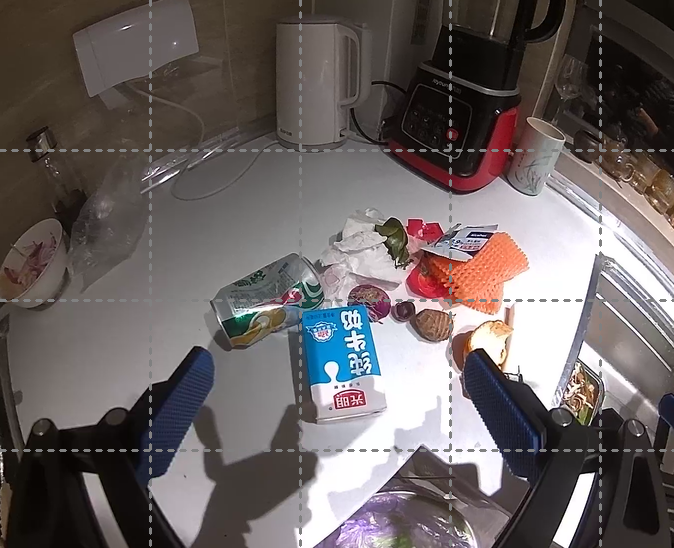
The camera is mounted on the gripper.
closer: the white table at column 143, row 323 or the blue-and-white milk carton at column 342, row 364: blue-and-white milk carton
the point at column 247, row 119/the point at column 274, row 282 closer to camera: point at column 274, row 282
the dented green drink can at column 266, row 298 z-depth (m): 0.289
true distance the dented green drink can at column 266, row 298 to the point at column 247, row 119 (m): 0.450
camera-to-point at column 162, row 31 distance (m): 0.287
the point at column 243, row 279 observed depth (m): 0.324
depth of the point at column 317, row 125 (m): 0.512
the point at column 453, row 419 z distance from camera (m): 0.272
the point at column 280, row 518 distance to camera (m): 0.210
